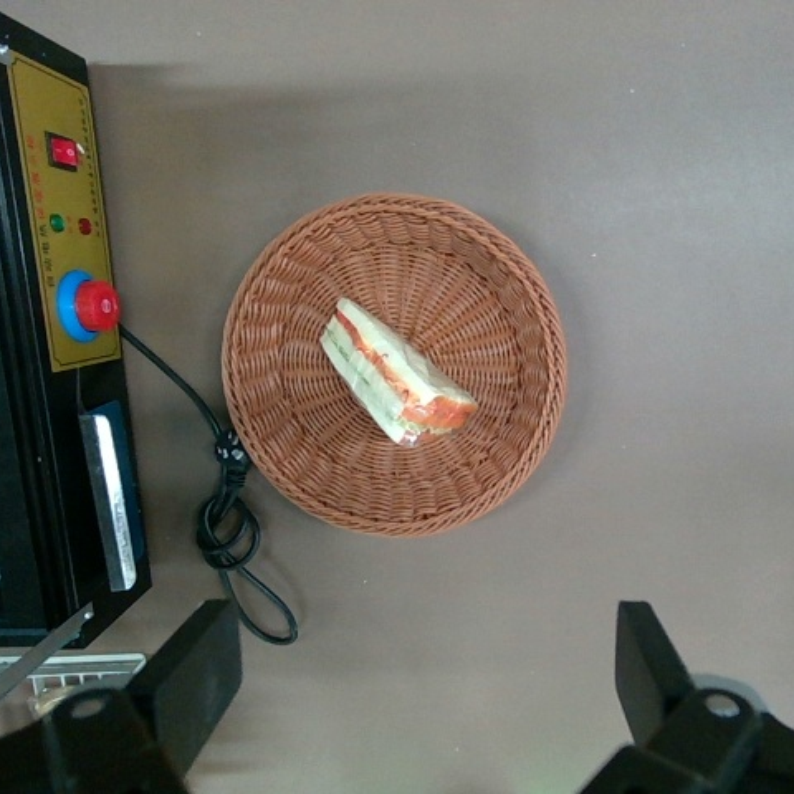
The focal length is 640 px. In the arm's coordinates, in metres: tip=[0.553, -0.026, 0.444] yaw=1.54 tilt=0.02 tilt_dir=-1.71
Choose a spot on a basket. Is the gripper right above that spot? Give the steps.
Basket: at (493, 265)
Going straight down, the gripper lands at: (475, 386)
Offset right in the picture ≈ 0.018 m
Offset up in the picture ≈ 0.107 m
Picture right, in the arm's axes = (cos(yaw), sin(yaw)) = (cos(1.54), sin(1.54)) = (0.031, 1.000)
Picture up, in the arm's axes = (-sin(yaw), cos(yaw)) = (-1.000, 0.031)
Move = offset right × picture right + offset up × picture up = 0.018 × (0.031, 1.000) + 0.107 × (-1.000, 0.031) = (-0.106, 0.021) m
New position = tip + move = (0.553, -0.026) + (-0.106, 0.021) = (0.447, -0.005) m
Length of the move = √((-0.106)² + 0.021²) = 0.108 m
Lined up (within 0.02 m)? 0.108 ≥ 0.02, so no
